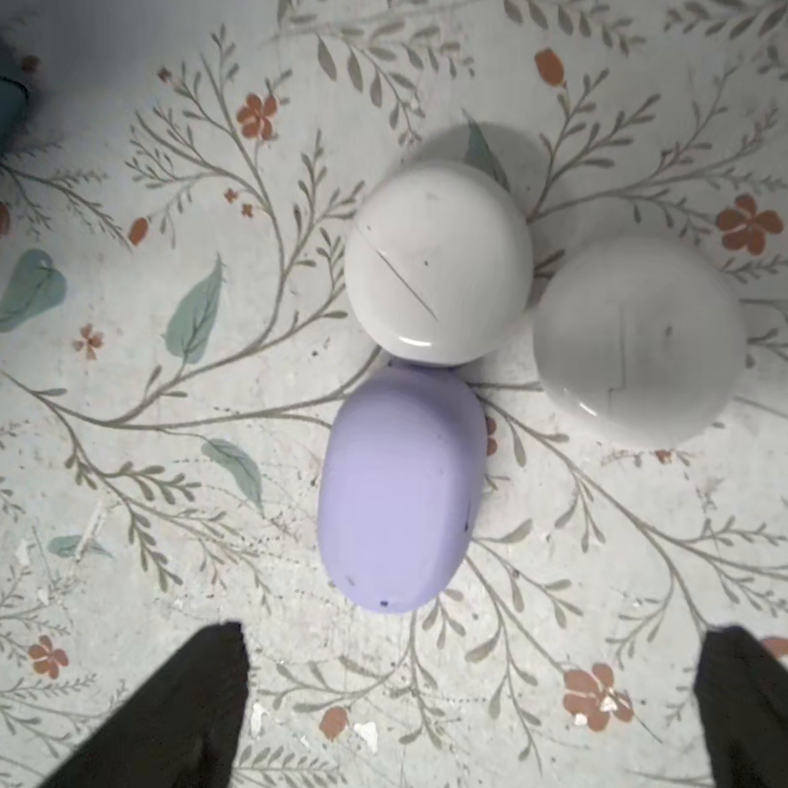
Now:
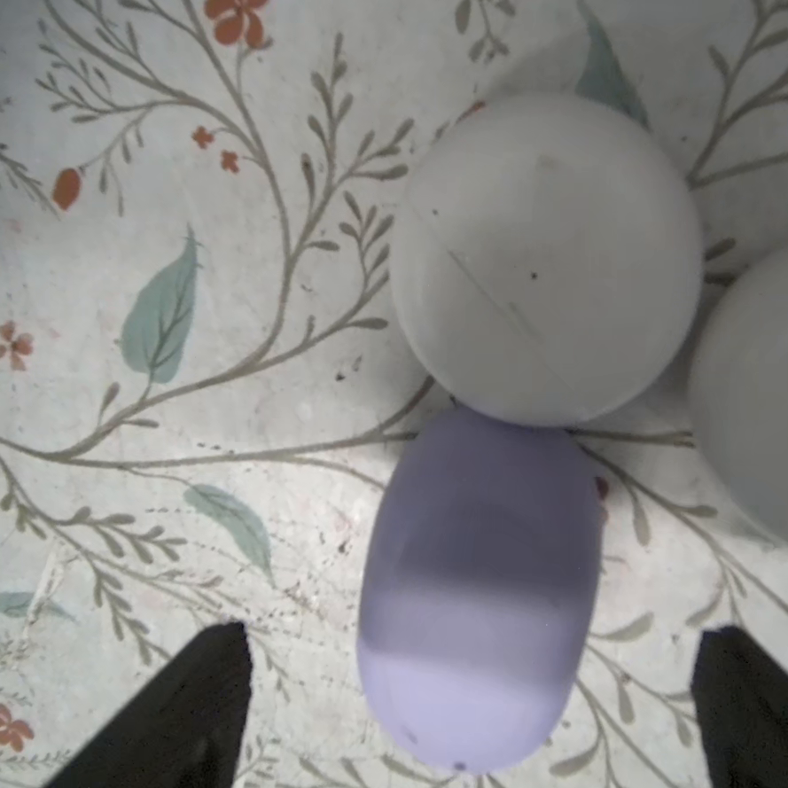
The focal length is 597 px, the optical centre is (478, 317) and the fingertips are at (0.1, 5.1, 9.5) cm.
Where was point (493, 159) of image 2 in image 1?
[402, 197]
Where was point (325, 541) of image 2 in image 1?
[301, 477]
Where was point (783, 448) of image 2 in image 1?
[579, 367]
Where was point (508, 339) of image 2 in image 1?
[414, 305]
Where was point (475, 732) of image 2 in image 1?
[393, 577]
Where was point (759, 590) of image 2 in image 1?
[601, 495]
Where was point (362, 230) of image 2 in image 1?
[331, 252]
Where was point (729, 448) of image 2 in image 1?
[552, 373]
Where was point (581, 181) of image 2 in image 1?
[451, 206]
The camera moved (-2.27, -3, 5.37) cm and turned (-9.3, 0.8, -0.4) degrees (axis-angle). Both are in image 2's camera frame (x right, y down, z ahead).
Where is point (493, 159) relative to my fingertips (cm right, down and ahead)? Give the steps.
Same point in image 1: (402, 197)
Lens distortion: small
Corrected for the turn = (402, 197) rotated by (9.3, -0.8, 0.4) degrees = (391, 91)
Parallax in x = 391 - 493 = -102 px
Pixels from centre = 391 - 478 = -87 px
Depth = (focal length × move right - pixels from centre × move ahead) / parallax = (597 × (-2.27) - (-87) × 5.37) / (-102) = (-1355.19 - (-467.19)) / (-102) = -888 / (-102) = 8.7 cm
Right of the camera = (x - centre x) × depth / focal length = (493 - 478) × 8.7 / 597 = 0.2 cm
Down from the camera = (y - centre y) × depth / focal length = (159 - 317) × 8.7 / 597 = -2.3 cm
From the fingertips = (right, down, depth) - fingertips = (0.2, -2.3, 8.7) - (0.1, 5.1, 9.5) = (0.1, -7.4, -0.8) cm
Between the fingers? no
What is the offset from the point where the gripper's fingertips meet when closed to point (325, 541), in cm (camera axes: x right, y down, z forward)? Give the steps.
Same point in image 1: (301, 477)
Lens distortion: small
Corrected for the turn = (301, 477) rotated by (9.3, -0.8, 0.4) degrees = (296, 376)
Parallax in y = 376 - 541 = -165 px
Pixels from centre = 376 - 317 = 59 px
Depth = (focal length × move down - pixels from centre × move ahead) / parallax = (597 × (-3) - 59 × 5.37) / (-165) = (-1791 - 316.83) / (-165) = -2107.83 / (-165) = 12.8 cm
Right of the camera ≈ -3.3 cm
Down from the camera ≈ 4.5 cm
From the fingertips = (right, down, depth) - fingertips = (-3.3, 4.5, 12.8) - (0.1, 5.1, 9.5) = (-3.4, -0.6, 3.3) cm
Between the fingers? no
